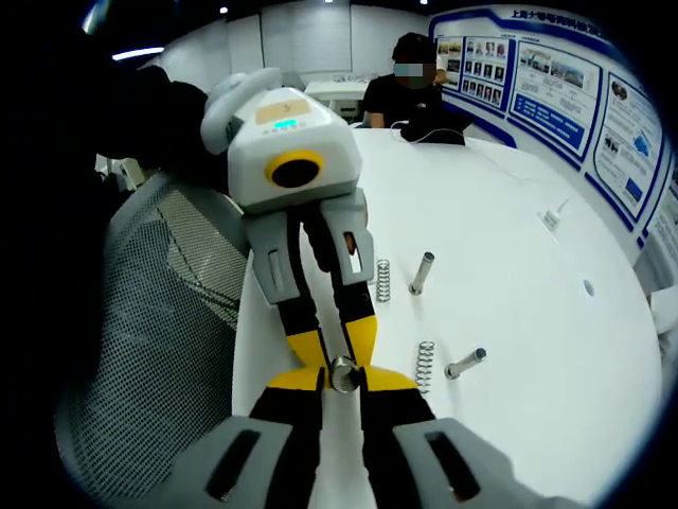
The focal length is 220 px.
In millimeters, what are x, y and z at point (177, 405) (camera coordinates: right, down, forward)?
(-155, 134, 134)

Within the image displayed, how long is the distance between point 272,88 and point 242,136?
1.73 inches

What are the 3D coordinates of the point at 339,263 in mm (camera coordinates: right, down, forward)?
(-2, 0, 139)

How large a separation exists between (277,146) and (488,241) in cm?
33.7

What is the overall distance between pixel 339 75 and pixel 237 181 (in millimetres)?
4192

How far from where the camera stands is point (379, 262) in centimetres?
27.0

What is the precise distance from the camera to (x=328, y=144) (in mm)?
87

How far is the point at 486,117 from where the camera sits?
1963 mm

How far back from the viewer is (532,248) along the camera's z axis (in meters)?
0.289

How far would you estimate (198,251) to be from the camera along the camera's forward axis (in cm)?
23.2

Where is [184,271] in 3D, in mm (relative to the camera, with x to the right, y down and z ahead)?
(-176, 10, 205)

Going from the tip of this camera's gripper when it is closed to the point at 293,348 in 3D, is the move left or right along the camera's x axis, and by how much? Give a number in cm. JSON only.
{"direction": "left", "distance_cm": 3.5}

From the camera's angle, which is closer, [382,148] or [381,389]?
[381,389]

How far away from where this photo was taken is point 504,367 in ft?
0.581

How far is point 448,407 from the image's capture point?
6.33 inches

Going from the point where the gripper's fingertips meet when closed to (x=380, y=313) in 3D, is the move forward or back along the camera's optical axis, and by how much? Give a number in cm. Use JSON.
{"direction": "forward", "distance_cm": 10.5}

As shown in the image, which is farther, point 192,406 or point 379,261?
point 379,261

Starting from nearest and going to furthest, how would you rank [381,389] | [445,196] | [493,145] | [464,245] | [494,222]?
[381,389] < [464,245] < [494,222] < [445,196] < [493,145]

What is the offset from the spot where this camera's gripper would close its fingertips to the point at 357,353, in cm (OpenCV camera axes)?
(0.5, -0.4, 0.8)

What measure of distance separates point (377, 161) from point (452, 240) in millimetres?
268

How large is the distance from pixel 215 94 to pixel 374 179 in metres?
0.362

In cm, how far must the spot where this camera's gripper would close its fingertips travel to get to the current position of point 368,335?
2.2

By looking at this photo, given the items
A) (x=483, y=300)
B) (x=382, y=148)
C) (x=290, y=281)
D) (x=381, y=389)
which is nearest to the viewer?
(x=381, y=389)

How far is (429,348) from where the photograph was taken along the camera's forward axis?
0.654 feet

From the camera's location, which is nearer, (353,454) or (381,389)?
(381,389)

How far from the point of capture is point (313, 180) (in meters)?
0.113

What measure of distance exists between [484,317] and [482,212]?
221 mm
